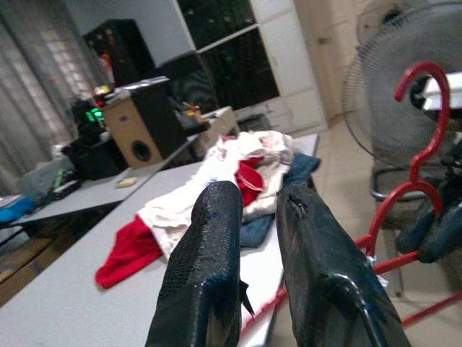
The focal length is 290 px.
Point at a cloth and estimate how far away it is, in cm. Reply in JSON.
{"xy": [135, 249], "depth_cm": 64.5}
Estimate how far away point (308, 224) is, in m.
0.071
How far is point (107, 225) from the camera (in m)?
0.891
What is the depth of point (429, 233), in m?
0.199
